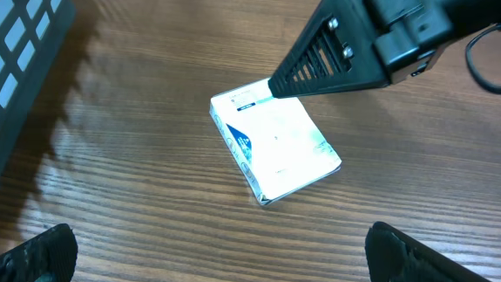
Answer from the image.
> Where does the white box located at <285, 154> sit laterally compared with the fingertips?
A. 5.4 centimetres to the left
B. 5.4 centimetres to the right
B
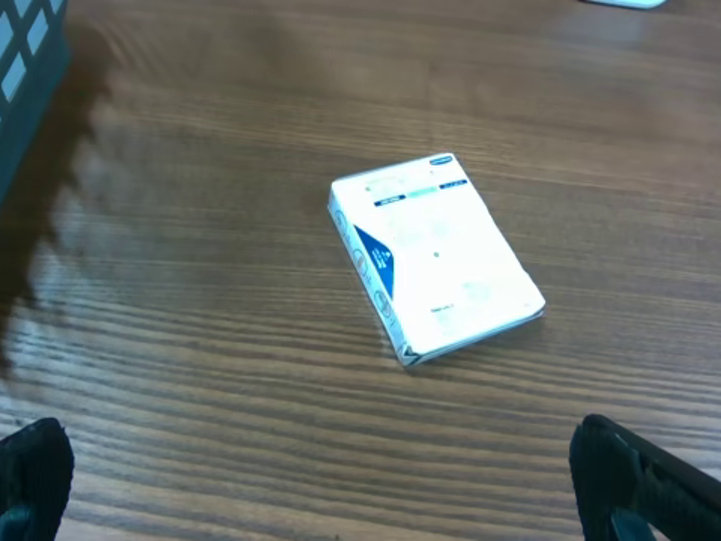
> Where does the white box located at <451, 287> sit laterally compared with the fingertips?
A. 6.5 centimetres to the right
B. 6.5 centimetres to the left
A
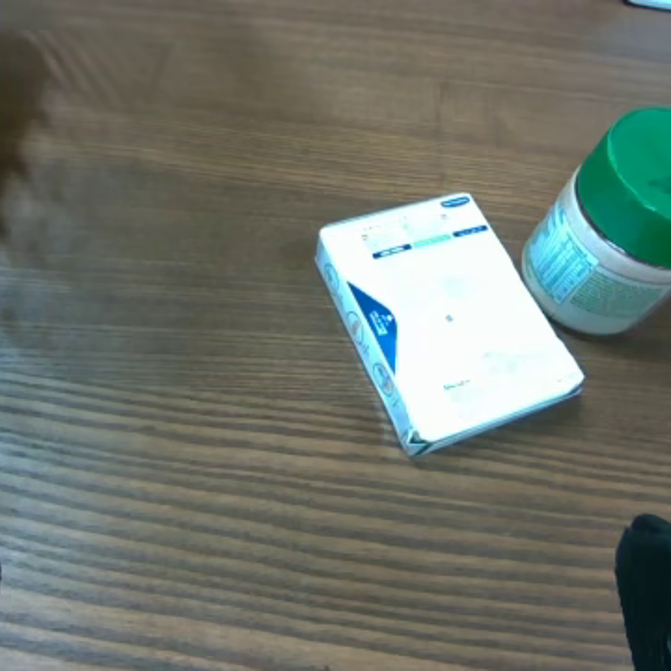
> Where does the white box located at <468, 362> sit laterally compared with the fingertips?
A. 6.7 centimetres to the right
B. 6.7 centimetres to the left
A
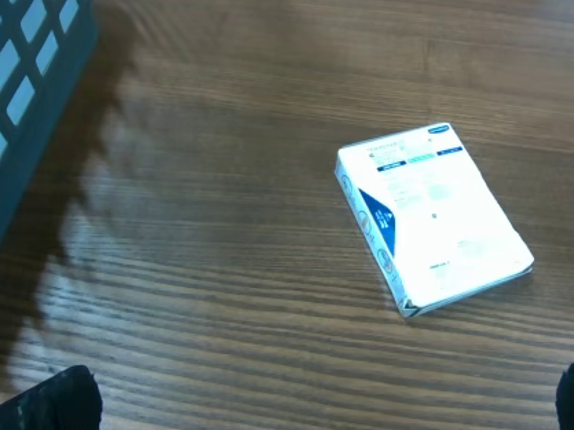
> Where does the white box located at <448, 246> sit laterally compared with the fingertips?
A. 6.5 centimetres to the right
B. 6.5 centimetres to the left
A
